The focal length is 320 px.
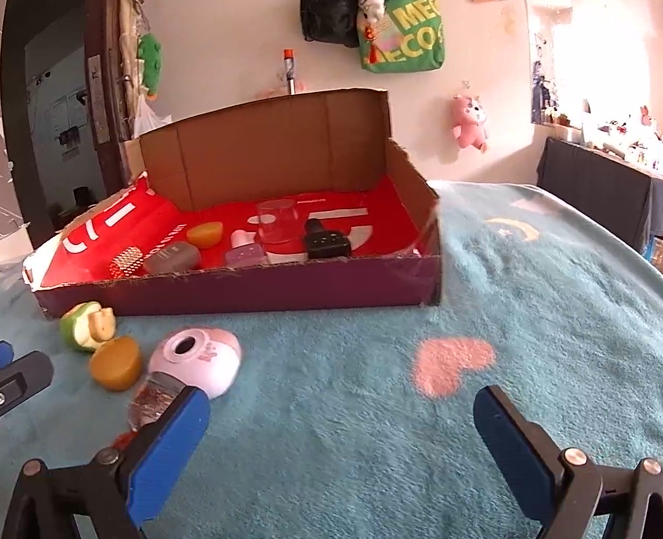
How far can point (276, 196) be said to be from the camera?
427 mm

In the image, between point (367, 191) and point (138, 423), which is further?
point (367, 191)

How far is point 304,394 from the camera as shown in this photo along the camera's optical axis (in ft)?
0.478

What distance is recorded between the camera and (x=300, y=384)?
15.2 centimetres

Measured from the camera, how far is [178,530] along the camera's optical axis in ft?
0.273

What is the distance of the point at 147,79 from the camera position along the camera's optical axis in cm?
84.1

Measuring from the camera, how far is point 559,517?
3.7 cm

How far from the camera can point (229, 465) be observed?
11.2cm

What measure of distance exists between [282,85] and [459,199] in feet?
3.402

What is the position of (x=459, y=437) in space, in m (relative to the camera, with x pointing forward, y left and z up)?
(0.114, -0.054, -0.070)

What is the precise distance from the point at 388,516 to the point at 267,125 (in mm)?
412

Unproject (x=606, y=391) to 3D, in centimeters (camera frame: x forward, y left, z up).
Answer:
(11.3, -14.5, -6.0)

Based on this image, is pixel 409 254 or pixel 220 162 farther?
pixel 220 162

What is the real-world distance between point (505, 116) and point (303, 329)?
4.647 ft

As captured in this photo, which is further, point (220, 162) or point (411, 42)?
point (411, 42)

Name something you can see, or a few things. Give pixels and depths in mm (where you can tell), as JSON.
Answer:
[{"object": "cardboard box", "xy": [245, 292], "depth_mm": 193}, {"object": "green toy", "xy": [87, 326], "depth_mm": 174}, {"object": "small glitter bottle", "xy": [153, 398], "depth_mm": 119}, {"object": "orange disc", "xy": [115, 362], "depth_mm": 152}, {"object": "dark table", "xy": [627, 194]}]

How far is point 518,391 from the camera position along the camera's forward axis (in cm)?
12.8

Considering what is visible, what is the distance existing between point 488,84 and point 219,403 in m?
1.461
